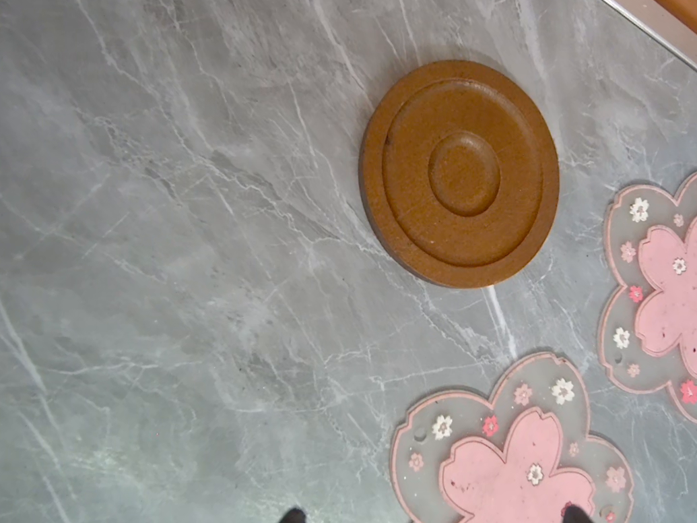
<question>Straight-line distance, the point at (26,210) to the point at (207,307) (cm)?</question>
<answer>7.5 centimetres.</answer>
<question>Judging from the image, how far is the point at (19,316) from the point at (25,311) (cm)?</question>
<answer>0.3 centimetres.</answer>
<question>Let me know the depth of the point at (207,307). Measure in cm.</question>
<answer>21.6 centimetres.</answer>
